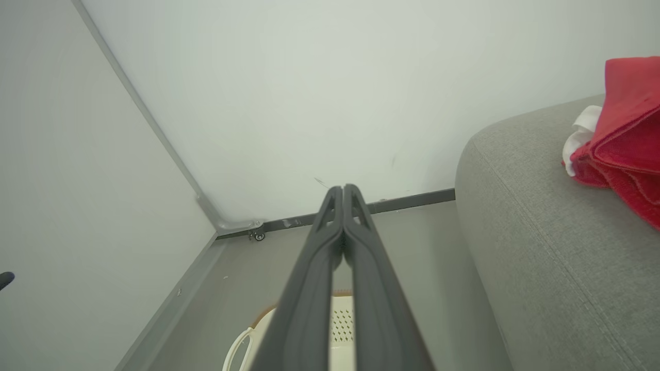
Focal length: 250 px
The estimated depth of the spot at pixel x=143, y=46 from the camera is 76.9 cm.
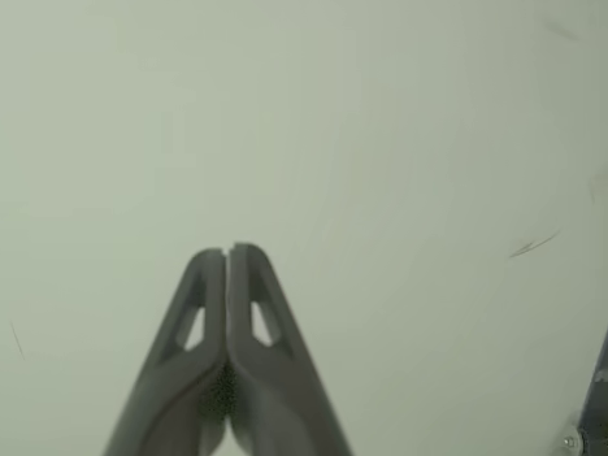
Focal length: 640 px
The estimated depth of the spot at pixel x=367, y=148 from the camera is 78.3 cm.
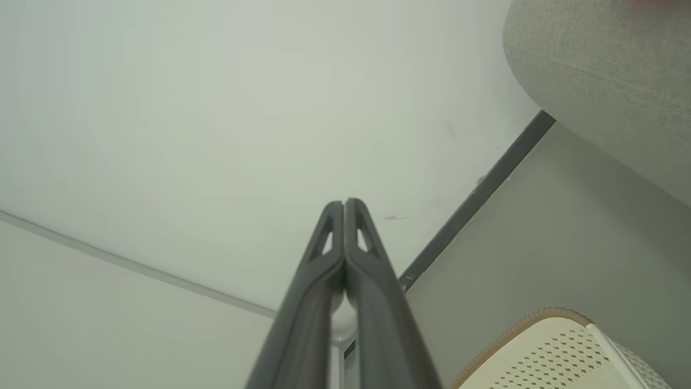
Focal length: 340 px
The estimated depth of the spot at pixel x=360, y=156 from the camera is 81.2 cm.
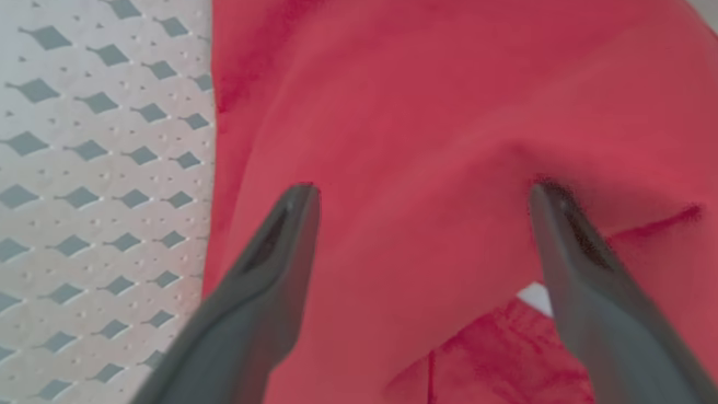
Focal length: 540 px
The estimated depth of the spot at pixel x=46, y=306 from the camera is 15.1 cm.
